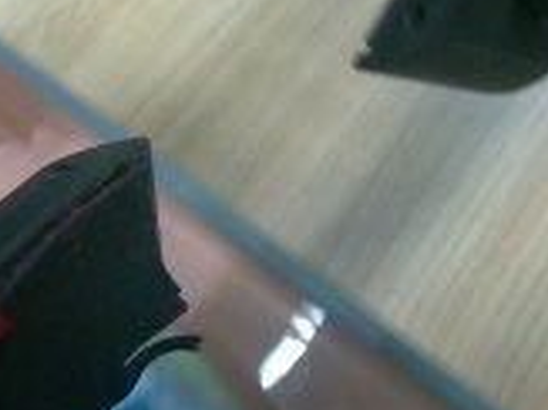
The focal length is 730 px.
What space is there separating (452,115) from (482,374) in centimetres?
8.5

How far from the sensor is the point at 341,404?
21.6 centimetres

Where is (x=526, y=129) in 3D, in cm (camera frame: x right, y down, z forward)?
(8.2, -2.4, 22.7)

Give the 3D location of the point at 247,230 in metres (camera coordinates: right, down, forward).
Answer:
(-0.005, 0.005, 0.152)

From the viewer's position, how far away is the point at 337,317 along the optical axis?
0.138 meters

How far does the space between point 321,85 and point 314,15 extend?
3.1 centimetres

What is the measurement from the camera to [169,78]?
0.934 ft

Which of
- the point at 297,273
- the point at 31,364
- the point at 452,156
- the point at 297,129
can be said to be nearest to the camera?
the point at 31,364

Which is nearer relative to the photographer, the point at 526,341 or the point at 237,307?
the point at 526,341

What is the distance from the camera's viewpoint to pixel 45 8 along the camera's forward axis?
320mm

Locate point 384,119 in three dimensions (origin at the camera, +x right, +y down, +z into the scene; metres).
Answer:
(0.038, -0.029, 0.247)

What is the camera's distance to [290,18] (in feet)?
0.903

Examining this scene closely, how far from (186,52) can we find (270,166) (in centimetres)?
6.3

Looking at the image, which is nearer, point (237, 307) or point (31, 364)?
point (31, 364)

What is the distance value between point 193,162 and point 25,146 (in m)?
0.068

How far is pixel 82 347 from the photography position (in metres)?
0.079

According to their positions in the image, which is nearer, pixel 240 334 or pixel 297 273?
pixel 297 273

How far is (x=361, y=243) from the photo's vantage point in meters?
0.234

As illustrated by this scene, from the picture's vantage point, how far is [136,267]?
0.089 meters

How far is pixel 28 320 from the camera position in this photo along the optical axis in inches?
2.79

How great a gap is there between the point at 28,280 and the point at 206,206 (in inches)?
3.42

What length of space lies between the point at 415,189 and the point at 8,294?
0.589 feet

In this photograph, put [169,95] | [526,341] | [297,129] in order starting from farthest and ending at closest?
[169,95]
[297,129]
[526,341]
